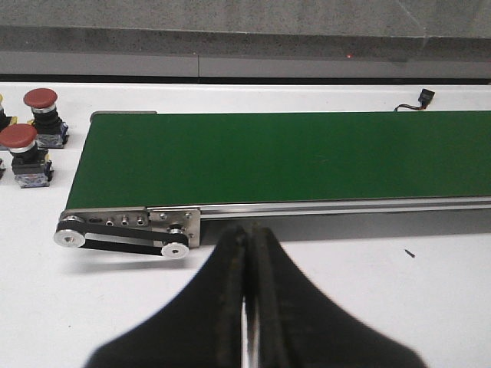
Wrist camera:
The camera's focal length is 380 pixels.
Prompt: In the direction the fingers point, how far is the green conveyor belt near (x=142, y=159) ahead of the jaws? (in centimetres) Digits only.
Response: 30.0

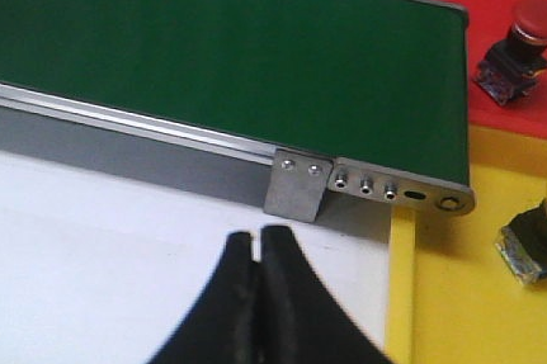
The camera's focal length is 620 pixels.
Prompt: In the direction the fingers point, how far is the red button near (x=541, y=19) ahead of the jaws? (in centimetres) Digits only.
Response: 31.4

